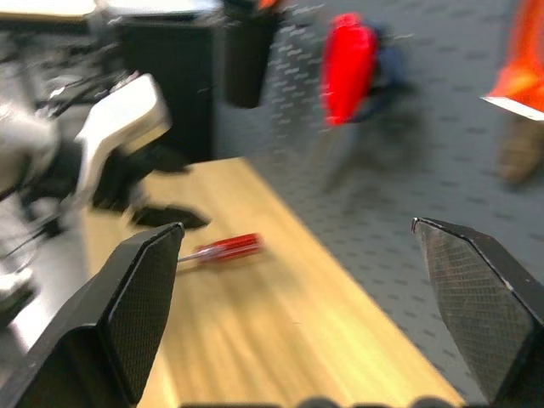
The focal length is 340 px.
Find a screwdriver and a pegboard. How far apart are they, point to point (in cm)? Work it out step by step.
Screwdriver: pixel (242, 246), depth ≈ 43.8 cm
Pegboard: pixel (422, 161), depth ≈ 28.9 cm
Gap across the image ≈ 18.9 cm
Depth gap = 43.8 − 28.9 = 14.9 cm
Total distance = √(gap across the image² + depth gap²) = √(18.9² + 14.9²) = 24.1 cm
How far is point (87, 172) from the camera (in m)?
0.25
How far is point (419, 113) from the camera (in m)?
0.28
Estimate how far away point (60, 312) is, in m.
0.06
